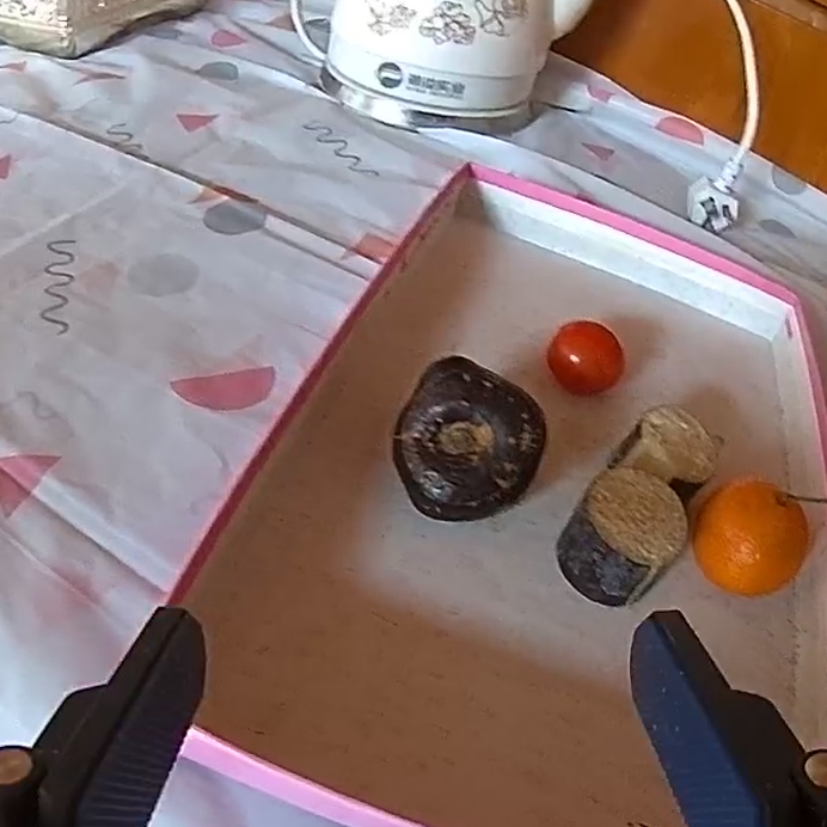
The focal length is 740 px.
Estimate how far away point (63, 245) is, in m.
0.295
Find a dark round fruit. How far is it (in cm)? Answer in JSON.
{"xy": [466, 436], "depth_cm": 21.9}
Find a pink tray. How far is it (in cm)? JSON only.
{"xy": [822, 414], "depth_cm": 26.9}
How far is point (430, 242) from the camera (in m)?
0.326
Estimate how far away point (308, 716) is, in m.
0.175
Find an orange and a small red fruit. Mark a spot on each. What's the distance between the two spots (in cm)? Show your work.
Orange: pixel (752, 537), depth ~ 21.2 cm
Small red fruit: pixel (587, 359), depth ~ 27.0 cm
Gap in the image plane ~ 7.3 cm
Depth gap = 27.0 - 21.2 = 5.8 cm
Straight-line distance = sqrt(gap in the image plane**2 + depth gap**2) = sqrt(7.3**2 + 5.8**2) = 9.3 cm
